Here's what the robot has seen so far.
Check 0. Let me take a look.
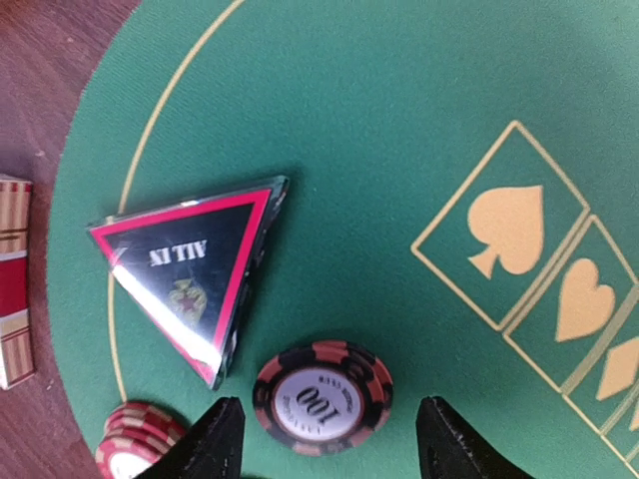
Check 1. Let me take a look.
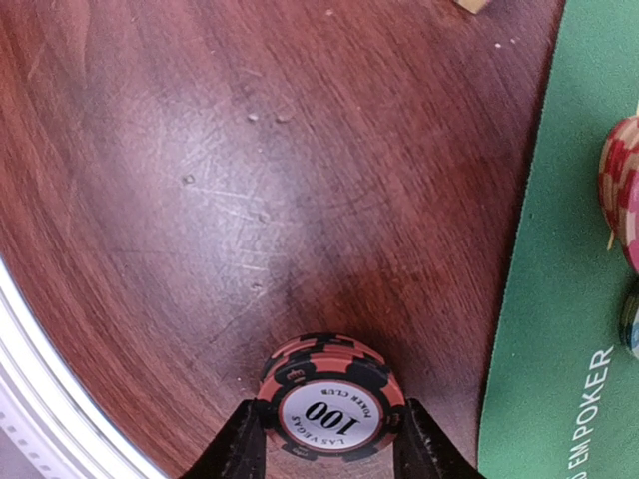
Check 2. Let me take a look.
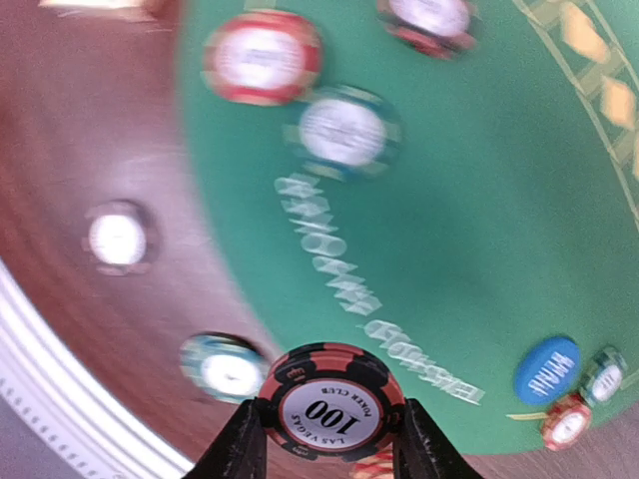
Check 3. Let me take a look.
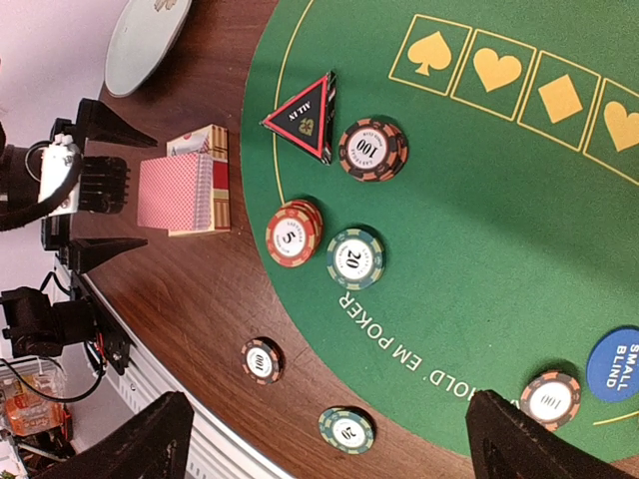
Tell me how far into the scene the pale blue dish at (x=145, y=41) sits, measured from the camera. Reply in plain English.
Around 347 mm.
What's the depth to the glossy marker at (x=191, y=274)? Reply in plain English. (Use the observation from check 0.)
Estimated at 90 mm.
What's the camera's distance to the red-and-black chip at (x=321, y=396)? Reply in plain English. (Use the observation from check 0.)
It's 92 mm away.
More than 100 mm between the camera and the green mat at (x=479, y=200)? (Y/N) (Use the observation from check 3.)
Y
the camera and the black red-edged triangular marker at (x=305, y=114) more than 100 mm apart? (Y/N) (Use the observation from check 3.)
Y
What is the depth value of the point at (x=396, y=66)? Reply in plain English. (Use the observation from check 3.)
208 mm.
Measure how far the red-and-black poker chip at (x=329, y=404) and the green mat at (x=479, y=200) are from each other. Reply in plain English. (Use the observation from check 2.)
It's about 117 mm.
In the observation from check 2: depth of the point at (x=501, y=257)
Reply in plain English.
Maybe 156 mm.
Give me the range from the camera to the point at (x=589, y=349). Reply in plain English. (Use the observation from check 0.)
Somewhere near 98 mm.
